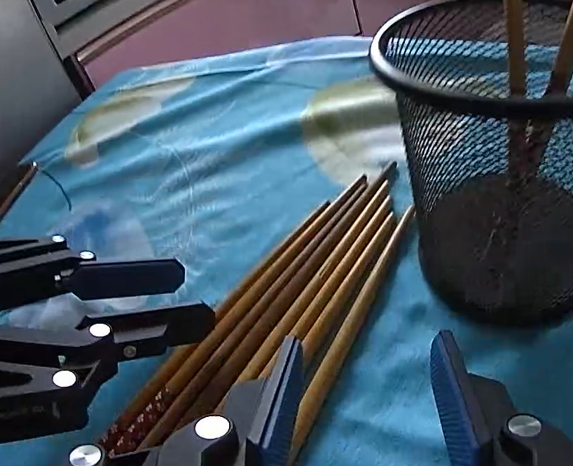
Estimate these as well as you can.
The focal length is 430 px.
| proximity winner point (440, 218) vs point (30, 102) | point (440, 218) |
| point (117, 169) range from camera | 341 mm |
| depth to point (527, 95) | 130 mm |
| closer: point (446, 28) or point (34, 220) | point (446, 28) |
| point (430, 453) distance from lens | 123 mm |
